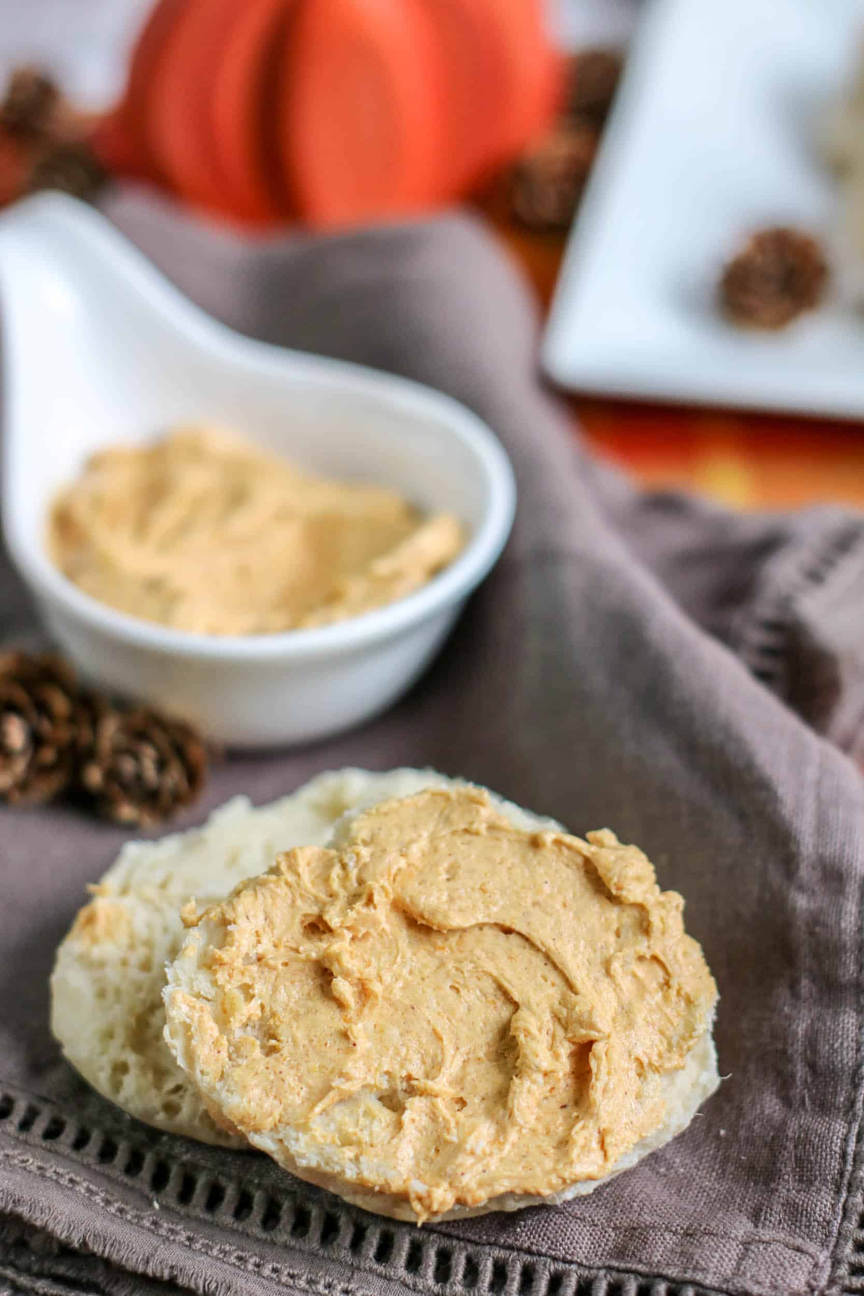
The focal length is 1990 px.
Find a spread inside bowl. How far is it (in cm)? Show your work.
Pixel: (239, 537)
Edges: (48, 521), (452, 556)
Size in the image = sqrt((452 - 48)^2 + (556 - 521)^2) = 406 px
True size: about 7.9 cm
Distance = focal length * true size / size in the image = 1990 * 7.9 / 406 = 38.7 cm
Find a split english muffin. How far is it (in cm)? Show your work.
Pixel: (448, 1009)
Edges: (165, 1001), (712, 1012)
Size in the image = sqrt((712 - 165)^2 + (1012 - 1001)^2) = 547 px
True size: about 8.3 cm
Distance = focal length * true size / size in the image = 1990 * 8.3 / 547 = 30.2 cm
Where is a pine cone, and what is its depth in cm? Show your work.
Pixel: (141, 766)
Edges: (83, 762), (206, 770)
Size in the image = sqrt((206 - 83)^2 + (770 - 762)^2) = 123 px
True size: about 2.3 cm
Distance = focal length * true size / size in the image = 1990 * 2.3 / 123 = 37.2 cm
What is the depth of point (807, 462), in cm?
46.1
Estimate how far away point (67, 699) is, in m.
0.373
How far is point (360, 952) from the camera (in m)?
0.303
